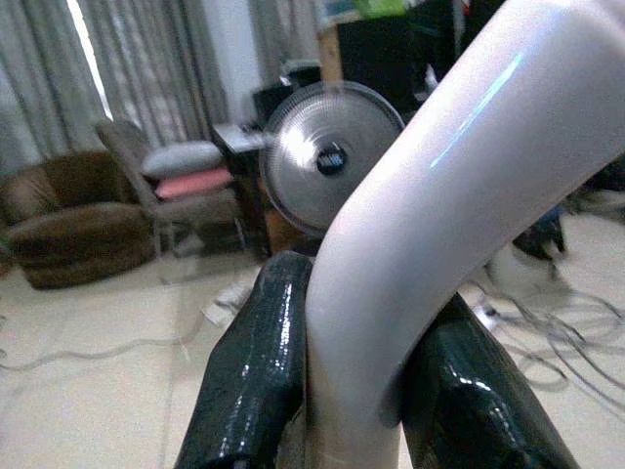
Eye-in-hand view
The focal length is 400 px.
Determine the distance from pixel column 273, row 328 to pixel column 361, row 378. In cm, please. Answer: Approximately 1.8 centimeters
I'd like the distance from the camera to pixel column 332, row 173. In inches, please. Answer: Approximately 42.3 inches
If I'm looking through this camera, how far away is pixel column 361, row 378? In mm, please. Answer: Approximately 65 millimeters
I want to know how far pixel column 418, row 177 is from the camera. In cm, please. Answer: Approximately 5.9 centimeters
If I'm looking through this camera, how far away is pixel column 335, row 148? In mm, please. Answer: Approximately 1064 millimeters
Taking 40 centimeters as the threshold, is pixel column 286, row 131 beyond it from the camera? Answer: Yes
